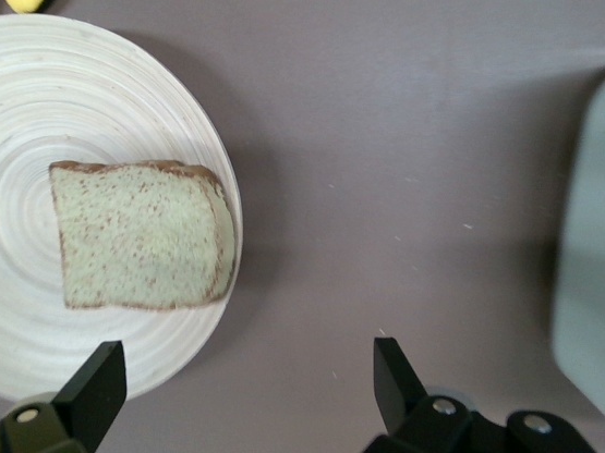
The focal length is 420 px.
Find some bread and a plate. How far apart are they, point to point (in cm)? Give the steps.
Bread: pixel (147, 235), depth ~ 31.2 cm
Plate: pixel (28, 93), depth ~ 32.2 cm
Gap in the image plane ~ 14.5 cm
Depth gap = 32.2 - 31.2 = 1.0 cm
Straight-line distance = sqrt(gap in the image plane**2 + depth gap**2) = sqrt(14.5**2 + 1.0**2) = 14.5 cm
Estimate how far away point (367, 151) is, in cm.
32.3
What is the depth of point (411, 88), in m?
0.314
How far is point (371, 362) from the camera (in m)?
0.347
